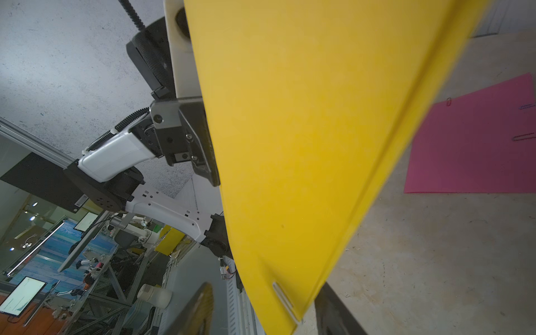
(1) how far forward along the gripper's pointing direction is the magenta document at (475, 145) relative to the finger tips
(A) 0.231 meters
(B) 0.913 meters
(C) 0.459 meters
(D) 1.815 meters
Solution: A
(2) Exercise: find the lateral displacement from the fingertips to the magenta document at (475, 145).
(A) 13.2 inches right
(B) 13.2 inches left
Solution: A
